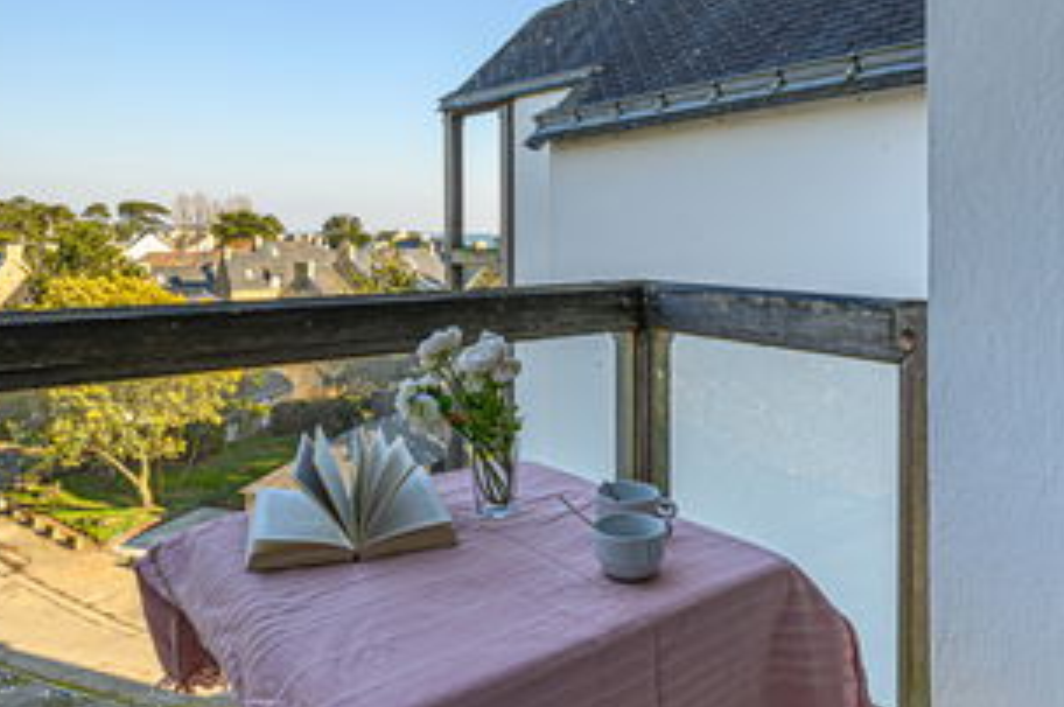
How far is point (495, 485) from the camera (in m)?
1.567
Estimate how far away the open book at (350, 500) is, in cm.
142.0
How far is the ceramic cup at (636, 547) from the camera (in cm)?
125.1
